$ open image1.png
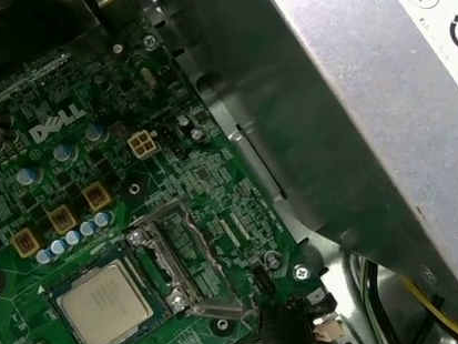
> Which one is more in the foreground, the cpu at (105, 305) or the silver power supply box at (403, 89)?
The closer one is the silver power supply box.
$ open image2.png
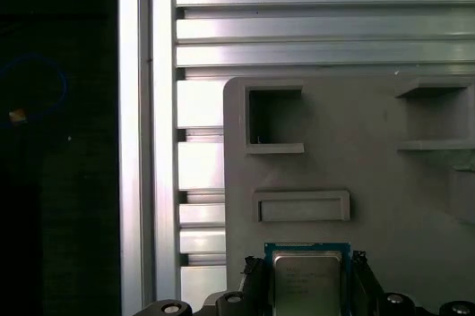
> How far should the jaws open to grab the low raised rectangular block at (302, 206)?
Somewhere near 1.8 cm.
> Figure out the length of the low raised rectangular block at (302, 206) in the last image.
About 5.5 cm.
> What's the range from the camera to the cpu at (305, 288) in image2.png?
Somewhere near 14.8 cm.
